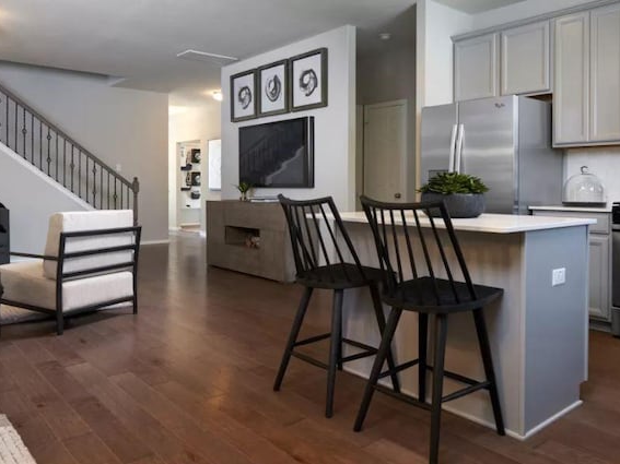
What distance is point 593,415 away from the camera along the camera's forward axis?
241 cm

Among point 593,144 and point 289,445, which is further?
point 593,144

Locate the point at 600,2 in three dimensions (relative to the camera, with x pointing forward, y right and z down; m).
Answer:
(3.97, 2.19, -1.73)

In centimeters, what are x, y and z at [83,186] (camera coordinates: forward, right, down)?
(875, -376, -76)

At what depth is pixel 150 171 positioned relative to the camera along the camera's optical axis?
31.6 ft

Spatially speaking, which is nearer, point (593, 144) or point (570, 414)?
point (570, 414)

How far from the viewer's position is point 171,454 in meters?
2.02

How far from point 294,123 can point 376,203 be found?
4278mm

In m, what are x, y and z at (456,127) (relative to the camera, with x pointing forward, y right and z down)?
(4.40, 1.22, -0.87)

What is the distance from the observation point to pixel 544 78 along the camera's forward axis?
14.2ft

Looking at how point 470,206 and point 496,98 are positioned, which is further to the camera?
point 496,98

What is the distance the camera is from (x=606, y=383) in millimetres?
2814

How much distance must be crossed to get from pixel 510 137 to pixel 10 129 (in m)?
7.42

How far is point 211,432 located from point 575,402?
5.59 feet

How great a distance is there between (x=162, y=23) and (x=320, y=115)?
194 cm

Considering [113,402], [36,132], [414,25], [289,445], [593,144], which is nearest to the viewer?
[289,445]

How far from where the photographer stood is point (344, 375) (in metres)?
2.91

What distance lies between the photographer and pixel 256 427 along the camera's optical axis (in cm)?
226

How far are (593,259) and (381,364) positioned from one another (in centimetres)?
253

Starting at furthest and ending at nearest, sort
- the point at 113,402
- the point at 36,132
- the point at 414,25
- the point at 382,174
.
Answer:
1. the point at 36,132
2. the point at 382,174
3. the point at 414,25
4. the point at 113,402

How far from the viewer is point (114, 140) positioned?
9.18 metres

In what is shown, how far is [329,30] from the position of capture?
5.74 m

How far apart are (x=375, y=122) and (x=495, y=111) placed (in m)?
2.93
